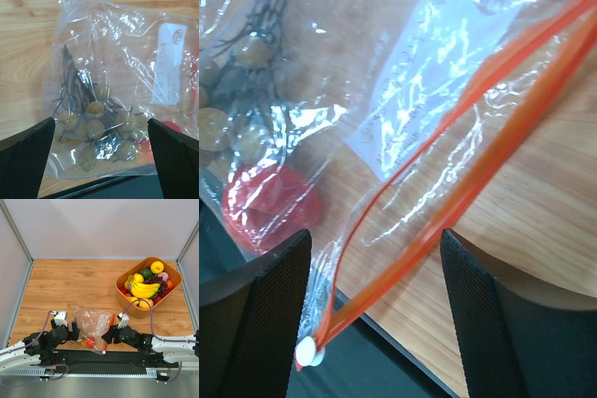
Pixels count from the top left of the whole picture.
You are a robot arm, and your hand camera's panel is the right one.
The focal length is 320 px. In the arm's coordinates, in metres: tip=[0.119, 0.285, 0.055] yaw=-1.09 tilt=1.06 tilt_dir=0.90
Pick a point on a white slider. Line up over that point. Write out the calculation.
White slider: pixel (309, 352)
Spot straight below the gripper: (420, 236)
Error right in the image ≈ -0.051 m
Error up in the image ≈ -0.066 m
Image right, in the arm's axes = (cos(yaw), sin(yaw)) = (cos(-1.09), sin(-1.09)) = (0.462, -0.887)
Image up, in the arm's axes = (-sin(yaw), cos(yaw)) = (0.887, 0.462)
Move = error right × image right + error up × image up = -0.051 × (0.462, -0.887) + (-0.066) × (0.887, 0.462) = (-0.082, 0.015) m
Goal = tip + move = (0.119, 0.285) + (-0.082, 0.015) = (0.037, 0.300) m
Distance to move = √((-0.082)² + 0.015²) = 0.083 m
Lined up before the move (within 0.02 m)? 0.083 ≥ 0.02, so no
